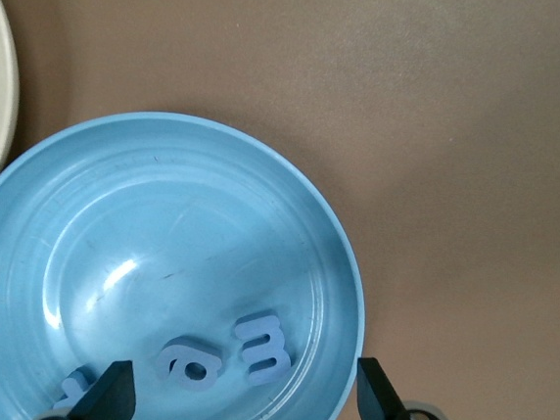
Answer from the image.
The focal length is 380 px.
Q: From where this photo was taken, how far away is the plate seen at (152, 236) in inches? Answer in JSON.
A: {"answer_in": 7.8}
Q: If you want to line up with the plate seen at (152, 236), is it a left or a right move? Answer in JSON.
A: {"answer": "left"}
